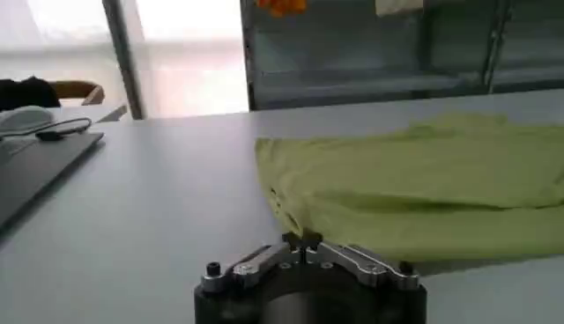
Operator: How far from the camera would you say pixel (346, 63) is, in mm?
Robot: 1555 mm
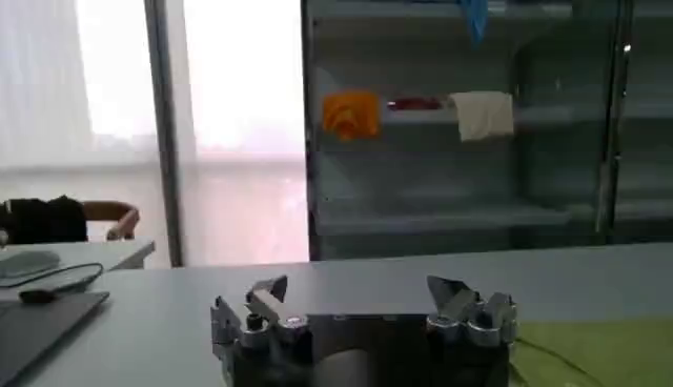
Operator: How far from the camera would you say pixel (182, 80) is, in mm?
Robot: 1667 mm
